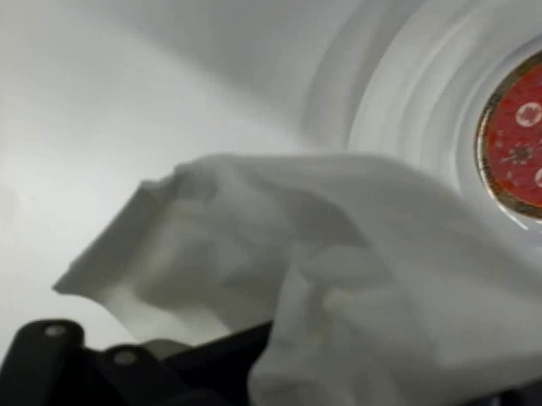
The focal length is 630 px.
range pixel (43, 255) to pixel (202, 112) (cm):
9
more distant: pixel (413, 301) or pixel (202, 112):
pixel (202, 112)
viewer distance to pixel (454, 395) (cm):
12
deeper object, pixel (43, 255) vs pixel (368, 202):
pixel (43, 255)
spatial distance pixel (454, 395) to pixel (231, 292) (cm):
5
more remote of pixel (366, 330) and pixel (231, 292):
pixel (231, 292)
